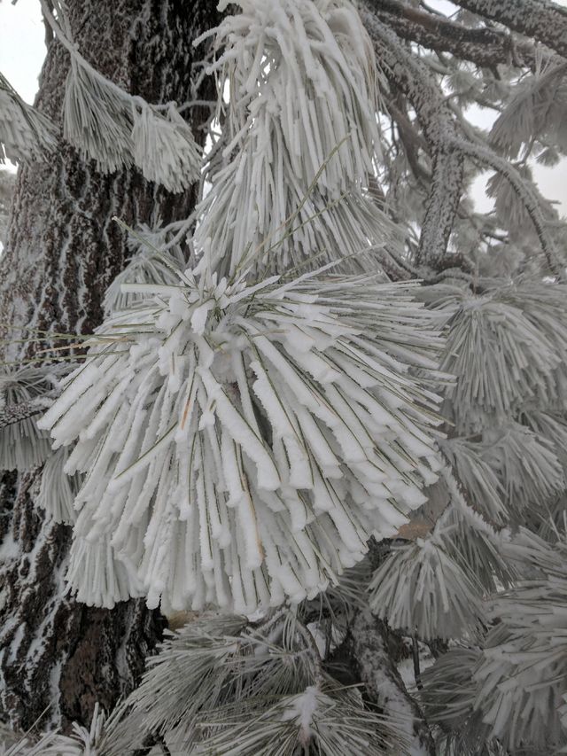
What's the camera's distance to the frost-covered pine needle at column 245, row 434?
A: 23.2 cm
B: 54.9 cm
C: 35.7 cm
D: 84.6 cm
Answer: C
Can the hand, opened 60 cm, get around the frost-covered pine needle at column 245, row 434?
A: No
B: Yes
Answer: B
